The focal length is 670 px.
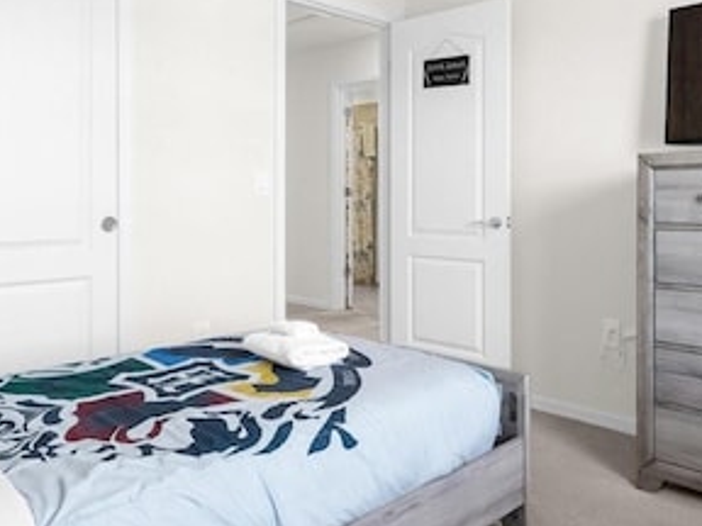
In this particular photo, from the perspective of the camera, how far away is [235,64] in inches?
133

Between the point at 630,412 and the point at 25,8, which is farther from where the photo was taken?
the point at 630,412

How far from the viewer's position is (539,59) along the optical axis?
11.4 feet

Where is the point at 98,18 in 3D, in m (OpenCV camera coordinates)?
(-1.08, -1.07, 2.91)

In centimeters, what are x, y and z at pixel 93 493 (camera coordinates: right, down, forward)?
(-47, 42, 134)

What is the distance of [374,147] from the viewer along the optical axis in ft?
24.8

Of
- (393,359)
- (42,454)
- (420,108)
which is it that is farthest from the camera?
(420,108)

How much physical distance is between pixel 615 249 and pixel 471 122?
104cm

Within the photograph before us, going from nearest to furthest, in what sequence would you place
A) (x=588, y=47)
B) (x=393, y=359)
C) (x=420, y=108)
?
(x=393, y=359) → (x=588, y=47) → (x=420, y=108)

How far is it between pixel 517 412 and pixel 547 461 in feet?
3.00

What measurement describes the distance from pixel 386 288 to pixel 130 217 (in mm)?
1683

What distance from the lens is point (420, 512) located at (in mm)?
1807

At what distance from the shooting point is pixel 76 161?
292 centimetres

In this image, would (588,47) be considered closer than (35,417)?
No

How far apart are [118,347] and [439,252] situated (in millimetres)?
1777

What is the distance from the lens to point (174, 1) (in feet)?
10.3

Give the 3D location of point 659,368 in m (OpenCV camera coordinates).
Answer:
(1.20, 0.40, 2.56)

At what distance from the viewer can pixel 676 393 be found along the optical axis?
2.52 metres

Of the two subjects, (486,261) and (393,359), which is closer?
(393,359)

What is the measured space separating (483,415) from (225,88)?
2.13 meters

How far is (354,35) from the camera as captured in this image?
6.08 meters

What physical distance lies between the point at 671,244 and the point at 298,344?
4.79ft

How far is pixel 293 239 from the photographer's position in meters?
7.09
